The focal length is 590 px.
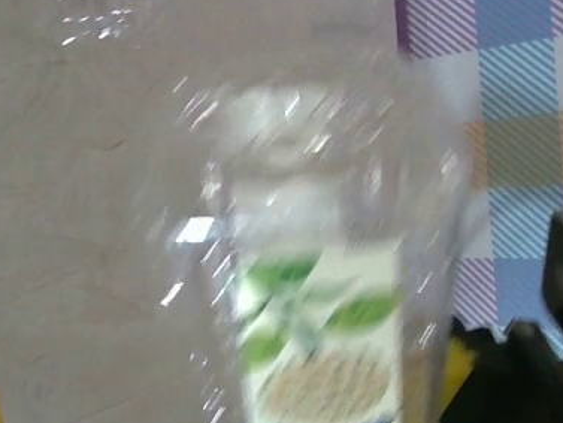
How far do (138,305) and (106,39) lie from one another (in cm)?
15.2

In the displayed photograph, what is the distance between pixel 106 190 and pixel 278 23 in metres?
0.229

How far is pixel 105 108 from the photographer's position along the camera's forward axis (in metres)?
0.324

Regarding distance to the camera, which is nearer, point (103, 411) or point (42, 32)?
point (42, 32)

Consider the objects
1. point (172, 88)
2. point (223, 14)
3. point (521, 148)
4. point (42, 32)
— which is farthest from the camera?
point (521, 148)

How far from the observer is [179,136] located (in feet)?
1.230

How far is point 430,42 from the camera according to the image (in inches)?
29.73

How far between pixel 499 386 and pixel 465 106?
59.3 cm

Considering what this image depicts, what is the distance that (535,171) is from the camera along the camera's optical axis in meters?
0.706

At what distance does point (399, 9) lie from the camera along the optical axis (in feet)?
2.531

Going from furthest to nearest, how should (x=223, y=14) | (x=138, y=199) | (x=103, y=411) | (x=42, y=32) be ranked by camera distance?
(x=223, y=14) > (x=138, y=199) > (x=103, y=411) > (x=42, y=32)

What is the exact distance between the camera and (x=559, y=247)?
6.88 inches

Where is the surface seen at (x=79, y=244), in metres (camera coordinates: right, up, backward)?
(-0.105, -0.017, -0.308)

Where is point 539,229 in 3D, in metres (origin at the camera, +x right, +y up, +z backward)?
(0.315, -0.021, -0.711)

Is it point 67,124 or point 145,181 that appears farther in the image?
point 145,181

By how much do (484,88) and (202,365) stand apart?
0.522 meters

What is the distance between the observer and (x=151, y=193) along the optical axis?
35.2 cm

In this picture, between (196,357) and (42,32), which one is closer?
(42,32)

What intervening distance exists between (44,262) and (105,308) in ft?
0.155

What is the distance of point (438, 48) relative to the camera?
2.461 feet

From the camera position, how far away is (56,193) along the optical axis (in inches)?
11.67

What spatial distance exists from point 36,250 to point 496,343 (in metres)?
0.212

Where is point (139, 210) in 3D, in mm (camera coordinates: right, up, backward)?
(-83, 1, -344)
